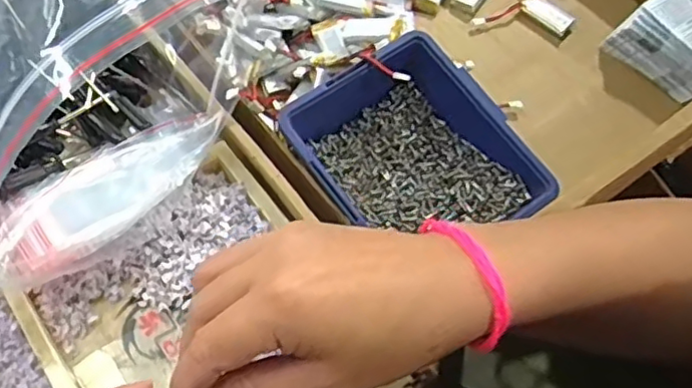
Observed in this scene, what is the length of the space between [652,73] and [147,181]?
0.377 meters

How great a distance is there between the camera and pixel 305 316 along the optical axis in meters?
0.223

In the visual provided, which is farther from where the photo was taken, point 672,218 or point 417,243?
point 672,218

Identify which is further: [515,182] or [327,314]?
[515,182]

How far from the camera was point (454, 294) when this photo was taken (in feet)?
0.790

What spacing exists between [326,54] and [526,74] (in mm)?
160

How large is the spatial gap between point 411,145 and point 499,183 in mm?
63

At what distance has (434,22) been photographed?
51.4 cm

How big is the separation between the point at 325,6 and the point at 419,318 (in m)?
0.305

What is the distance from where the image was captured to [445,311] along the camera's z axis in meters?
0.238

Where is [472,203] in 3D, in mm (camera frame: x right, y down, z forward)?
(78, 6, 408)

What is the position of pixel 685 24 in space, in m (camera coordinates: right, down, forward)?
(0.239, -0.121, 0.481)

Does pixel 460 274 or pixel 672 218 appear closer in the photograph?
pixel 460 274

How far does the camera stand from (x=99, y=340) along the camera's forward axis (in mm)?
361

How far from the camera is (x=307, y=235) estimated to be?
247 millimetres

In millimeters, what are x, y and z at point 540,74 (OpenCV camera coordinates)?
(146, -91, 500)

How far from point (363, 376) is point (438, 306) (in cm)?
3.8

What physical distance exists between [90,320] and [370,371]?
0.210 metres

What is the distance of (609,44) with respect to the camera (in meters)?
0.507

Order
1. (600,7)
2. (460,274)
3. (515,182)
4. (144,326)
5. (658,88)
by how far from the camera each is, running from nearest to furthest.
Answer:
(460,274), (144,326), (515,182), (658,88), (600,7)

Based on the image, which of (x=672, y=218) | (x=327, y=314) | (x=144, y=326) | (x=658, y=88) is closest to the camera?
(x=327, y=314)

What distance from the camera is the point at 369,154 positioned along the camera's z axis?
0.428 m

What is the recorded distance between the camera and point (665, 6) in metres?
0.486
